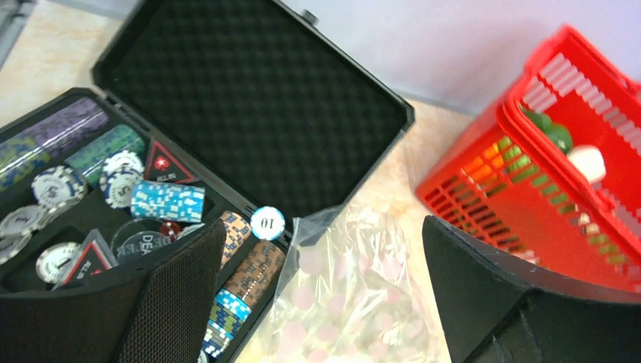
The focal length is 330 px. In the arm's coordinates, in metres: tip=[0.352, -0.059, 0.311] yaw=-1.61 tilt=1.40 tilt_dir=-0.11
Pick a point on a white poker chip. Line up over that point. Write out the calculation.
White poker chip: pixel (267, 218)
Going straight down, the gripper lands at: (243, 302)
Gap right in the picture ~ 0.018 m
Gap up in the picture ~ 0.097 m
Picture right, in the arm's axes = (cos(yaw), sin(yaw)) = (cos(-1.61), sin(-1.61)) = (-0.039, -0.999)
Picture up, in the arm's axes = (-sin(yaw), cos(yaw)) = (0.999, -0.039)
Move = gap right * picture right + gap up * picture up = 0.018 * (-0.039, -0.999) + 0.097 * (0.999, -0.039) = (0.096, -0.022) m
Target = tip + move = (0.352, -0.059) + (0.096, -0.022) = (0.448, -0.081) m
Distance to move = sqrt(0.096**2 + (-0.022)**2) = 0.098 m
Lined up before the move (within 0.02 m)? 0.098 >= 0.02, so no
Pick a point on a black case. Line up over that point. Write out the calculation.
Black case: pixel (221, 76)
Going straight down, the gripper lands at: (243, 302)
Gap right in the picture ~ -0.066 m
Gap up in the picture ~ 0.252 m
Picture right, in the arm's axes = (cos(yaw), sin(yaw)) = (cos(-1.61), sin(-1.61)) = (-0.039, -0.999)
Picture up, in the arm's axes = (-sin(yaw), cos(yaw)) = (0.999, -0.039)
Move = gap right * picture right + gap up * picture up = -0.066 * (-0.039, -0.999) + 0.252 * (0.999, -0.039) = (0.254, 0.056) m
Target = tip + move = (0.352, -0.059) + (0.254, 0.056) = (0.606, -0.003) m
Distance to move = sqrt(0.254**2 + 0.056**2) = 0.260 m
Lined up before the move (within 0.02 m)? 0.260 >= 0.02, so no
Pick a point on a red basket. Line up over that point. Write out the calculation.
Red basket: pixel (531, 207)
Going straight down, the gripper lands at: (243, 302)
Gap right in the picture ~ 0.334 m
Gap up in the picture ~ 0.121 m
Picture right, in the arm's axes = (cos(yaw), sin(yaw)) = (cos(-1.61), sin(-1.61)) = (-0.039, -0.999)
Picture up, in the arm's axes = (-sin(yaw), cos(yaw)) = (0.999, -0.039)
Move = gap right * picture right + gap up * picture up = 0.334 * (-0.039, -0.999) + 0.121 * (0.999, -0.039) = (0.108, -0.338) m
Target = tip + move = (0.352, -0.059) + (0.108, -0.338) = (0.460, -0.397) m
Distance to move = sqrt(0.108**2 + (-0.338)**2) = 0.355 m
Lined up before the move (within 0.02 m)? 0.355 >= 0.02, so no
